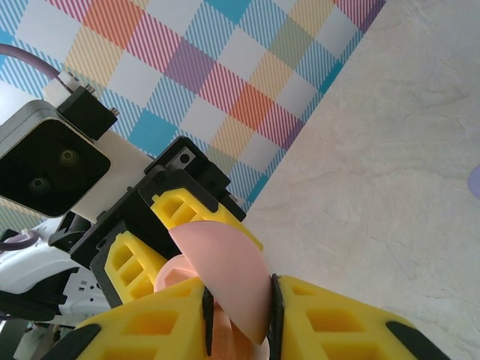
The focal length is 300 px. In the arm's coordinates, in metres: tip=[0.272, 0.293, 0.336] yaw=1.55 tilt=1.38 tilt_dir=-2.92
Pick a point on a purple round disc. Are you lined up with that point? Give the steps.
Purple round disc: at (474, 179)
Spot straight below the gripper: (241, 292)
Offset right in the image ≈ 0.055 m
Offset up in the image ≈ 0.200 m
Image right, in the arm's axes = (cos(yaw), sin(yaw)) = (cos(1.55), sin(1.55)) = (0.021, 1.000)
Image up, in the arm's axes = (-sin(yaw), cos(yaw)) = (-1.000, 0.021)
Move = offset right * image right + offset up * image up = 0.055 * (0.021, 1.000) + 0.200 * (-1.000, 0.021) = (-0.199, 0.059) m
New position = tip + move = (0.272, 0.293) + (-0.199, 0.059) = (0.073, 0.352) m
Distance to move = sqrt((-0.199)^2 + 0.059^2) = 0.208 m
Lined up (within 0.02 m)? 0.208 >= 0.02, so no
